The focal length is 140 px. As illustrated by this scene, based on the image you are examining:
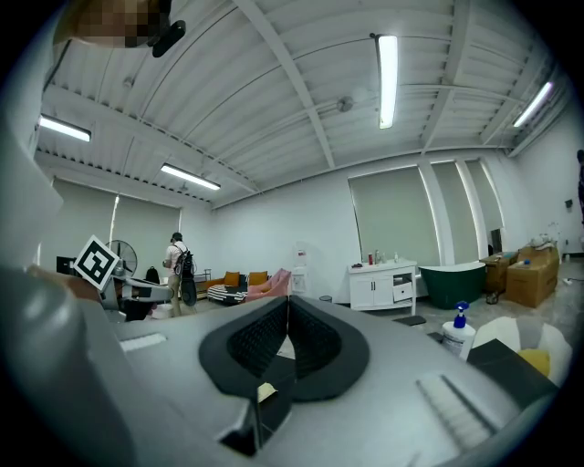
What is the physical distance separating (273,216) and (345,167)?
6.106ft

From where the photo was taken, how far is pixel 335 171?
8.588 feet

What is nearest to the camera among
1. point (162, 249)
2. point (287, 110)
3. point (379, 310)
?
point (287, 110)

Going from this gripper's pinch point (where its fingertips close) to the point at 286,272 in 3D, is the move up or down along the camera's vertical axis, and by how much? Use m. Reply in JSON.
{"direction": "down", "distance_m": 0.620}

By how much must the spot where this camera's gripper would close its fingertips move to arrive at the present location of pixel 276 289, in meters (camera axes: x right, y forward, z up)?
(-0.162, 1.653, -0.736)

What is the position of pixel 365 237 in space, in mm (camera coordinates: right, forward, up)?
(1374, 2286, -125)

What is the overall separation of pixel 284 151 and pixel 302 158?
0.390 m

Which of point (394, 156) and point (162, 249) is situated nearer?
point (394, 156)

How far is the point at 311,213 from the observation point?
8.897 ft

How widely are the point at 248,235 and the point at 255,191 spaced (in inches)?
43.15

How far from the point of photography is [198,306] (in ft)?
7.944

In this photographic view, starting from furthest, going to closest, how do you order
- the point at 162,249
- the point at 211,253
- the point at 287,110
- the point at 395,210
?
1. the point at 211,253
2. the point at 162,249
3. the point at 395,210
4. the point at 287,110

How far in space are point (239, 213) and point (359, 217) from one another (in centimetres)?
289.2

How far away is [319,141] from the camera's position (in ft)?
6.491

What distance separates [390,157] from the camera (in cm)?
217.5

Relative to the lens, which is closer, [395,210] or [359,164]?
[395,210]

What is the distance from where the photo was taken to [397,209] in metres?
2.101

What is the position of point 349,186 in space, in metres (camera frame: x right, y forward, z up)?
(1.200, 2.510, 0.866)

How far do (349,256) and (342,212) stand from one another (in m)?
0.808

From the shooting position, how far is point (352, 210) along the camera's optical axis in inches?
93.84

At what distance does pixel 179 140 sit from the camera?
1515mm

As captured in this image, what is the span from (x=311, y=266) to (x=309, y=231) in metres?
0.688

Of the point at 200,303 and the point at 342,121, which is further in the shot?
the point at 200,303

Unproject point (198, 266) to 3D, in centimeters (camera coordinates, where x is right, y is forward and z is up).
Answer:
(-254.7, 344.2, -102.4)

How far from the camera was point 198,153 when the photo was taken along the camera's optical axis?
1865 mm

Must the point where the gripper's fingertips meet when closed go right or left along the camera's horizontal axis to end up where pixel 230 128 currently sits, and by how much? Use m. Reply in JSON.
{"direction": "left", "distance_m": 0.784}

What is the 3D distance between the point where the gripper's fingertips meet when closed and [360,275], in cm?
204.0
